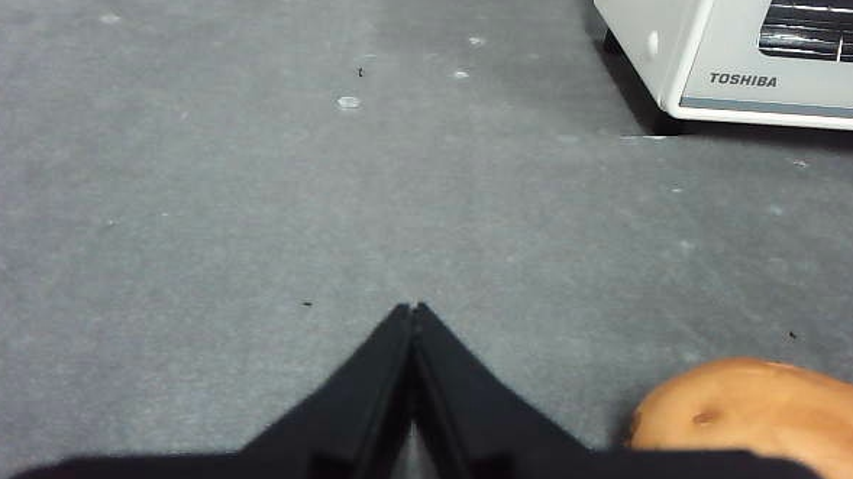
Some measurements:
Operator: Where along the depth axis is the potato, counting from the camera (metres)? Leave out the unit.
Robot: 0.195
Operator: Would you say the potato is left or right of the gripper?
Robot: right
